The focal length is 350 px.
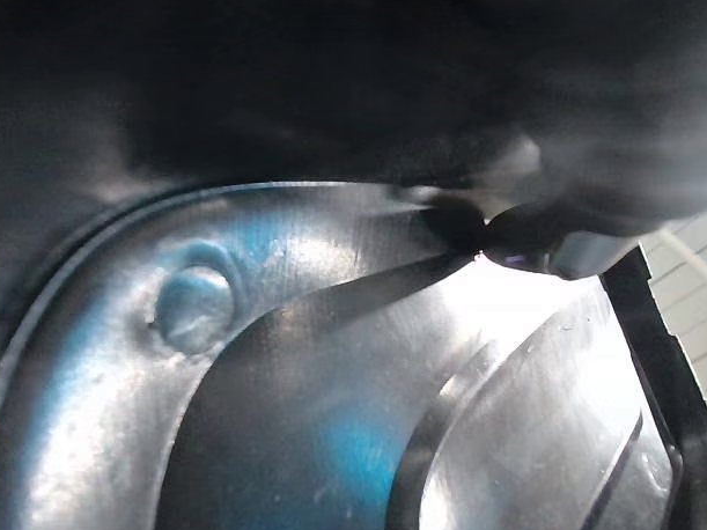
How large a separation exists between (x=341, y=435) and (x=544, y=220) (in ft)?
0.234

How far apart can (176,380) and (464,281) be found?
3.02 inches

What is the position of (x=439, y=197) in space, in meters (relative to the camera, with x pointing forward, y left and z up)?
(0.090, -0.022, 0.017)

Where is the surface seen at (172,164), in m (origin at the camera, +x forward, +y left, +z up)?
(0.063, 0.031, 0.017)

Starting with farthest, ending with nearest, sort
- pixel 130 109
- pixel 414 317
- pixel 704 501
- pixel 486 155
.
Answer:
pixel 704 501 → pixel 414 317 → pixel 486 155 → pixel 130 109

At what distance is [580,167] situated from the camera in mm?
63

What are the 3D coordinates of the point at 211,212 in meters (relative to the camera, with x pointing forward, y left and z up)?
(0.071, 0.028, 0.010)

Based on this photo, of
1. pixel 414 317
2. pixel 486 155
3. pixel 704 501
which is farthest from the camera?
pixel 704 501

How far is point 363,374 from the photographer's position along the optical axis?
0.087 m

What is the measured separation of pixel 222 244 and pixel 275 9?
0.136 feet

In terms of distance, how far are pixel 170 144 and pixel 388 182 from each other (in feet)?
0.149

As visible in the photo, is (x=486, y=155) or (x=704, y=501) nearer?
(x=486, y=155)

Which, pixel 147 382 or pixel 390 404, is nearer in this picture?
pixel 147 382

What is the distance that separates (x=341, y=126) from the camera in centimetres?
6.8

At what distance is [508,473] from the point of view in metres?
0.102

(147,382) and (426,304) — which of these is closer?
(147,382)

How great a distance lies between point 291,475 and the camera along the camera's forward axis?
0.247 feet

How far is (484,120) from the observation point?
0.064 metres

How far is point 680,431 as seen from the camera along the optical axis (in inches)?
5.89

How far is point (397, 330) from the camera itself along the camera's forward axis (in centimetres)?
9.0

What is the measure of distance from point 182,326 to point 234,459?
0.095ft

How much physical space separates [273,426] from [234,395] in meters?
0.011

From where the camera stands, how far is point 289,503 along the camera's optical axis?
2.91 inches
